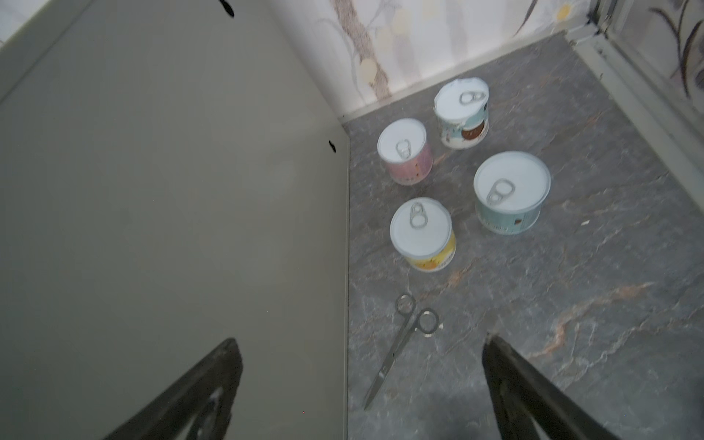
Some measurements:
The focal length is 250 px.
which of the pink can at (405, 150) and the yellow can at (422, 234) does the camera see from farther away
pink can
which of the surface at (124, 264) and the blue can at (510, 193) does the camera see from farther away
blue can at (510, 193)
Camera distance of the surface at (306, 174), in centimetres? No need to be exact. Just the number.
33
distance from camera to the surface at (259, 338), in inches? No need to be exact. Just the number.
8
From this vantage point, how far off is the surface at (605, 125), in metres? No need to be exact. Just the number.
0.32
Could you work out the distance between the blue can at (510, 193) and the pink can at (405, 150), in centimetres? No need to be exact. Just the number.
15
